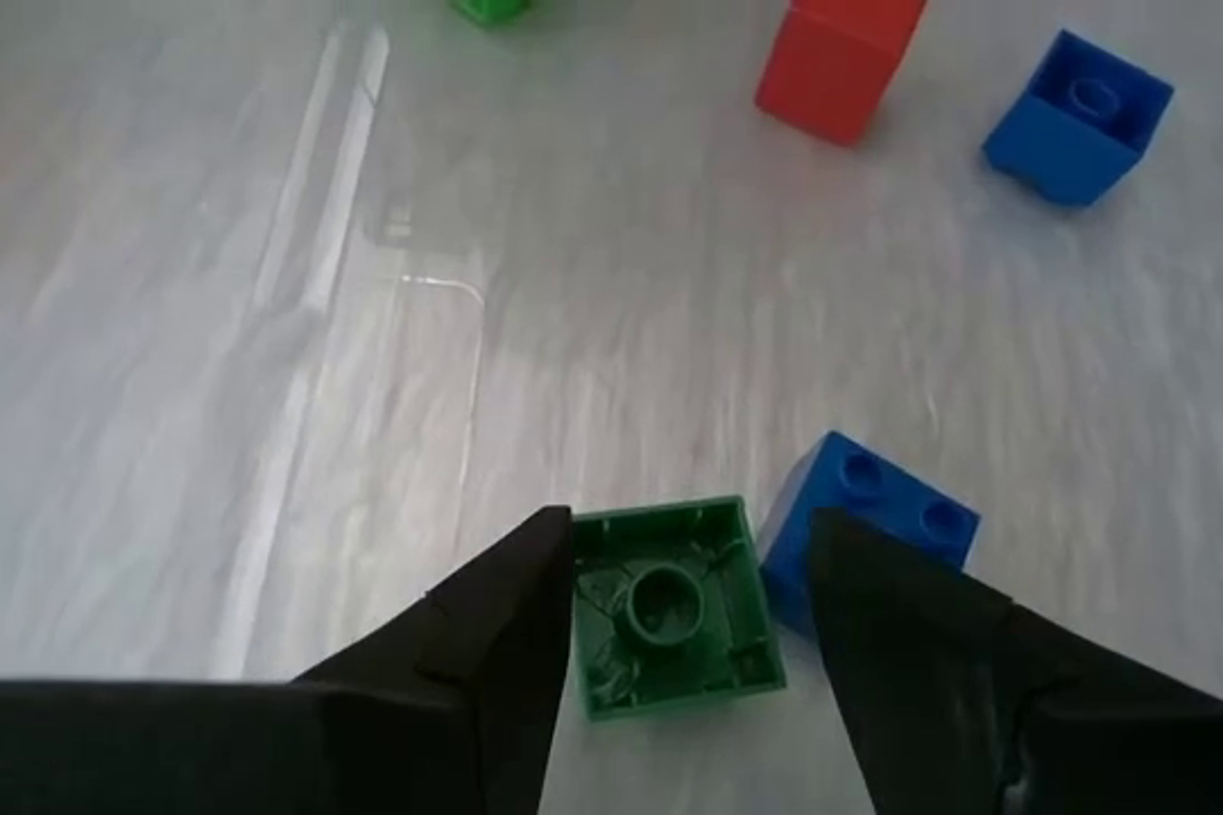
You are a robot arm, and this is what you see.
The small blue block at (1070, 139) is at a depth of 0.180 metres.
The small green block at (676, 646) is at a depth of 0.116 metres.
The orange block at (843, 41) is at a depth of 0.174 metres.
The span of the small blue block at (1070, 139) from edge to edge is 0.031 metres.
